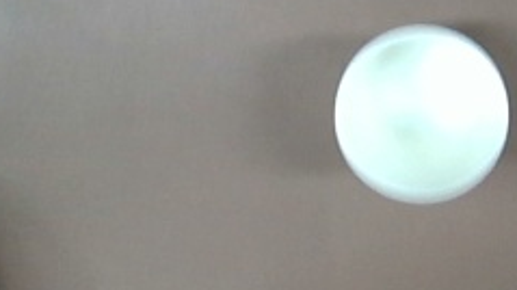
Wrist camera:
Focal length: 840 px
<question>Would the cup have to move rightward in the picture to reach its centre?</question>
<answer>no</answer>
<question>Sliding the cup straight sideways out of the frame, which way is the shorter trip, right or left?</question>
<answer>right</answer>
